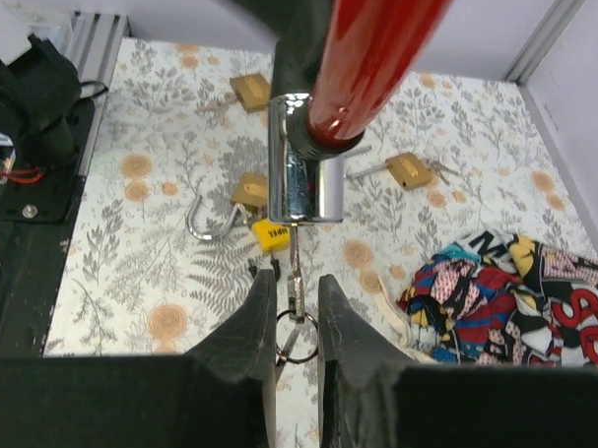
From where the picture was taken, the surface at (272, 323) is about 101mm away.
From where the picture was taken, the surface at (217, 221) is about 525mm away.
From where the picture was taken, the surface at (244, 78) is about 653mm away.
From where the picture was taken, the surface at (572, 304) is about 457mm away.
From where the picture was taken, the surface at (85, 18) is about 682mm away.
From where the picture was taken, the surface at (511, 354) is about 430mm away.
